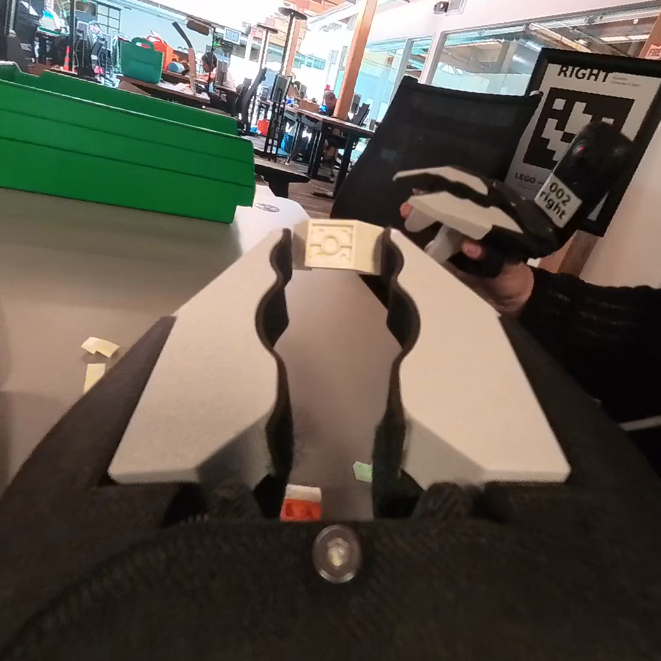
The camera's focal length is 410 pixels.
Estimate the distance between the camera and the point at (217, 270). 366 mm
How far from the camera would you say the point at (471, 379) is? 80 mm
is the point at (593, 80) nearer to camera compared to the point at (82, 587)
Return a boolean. false
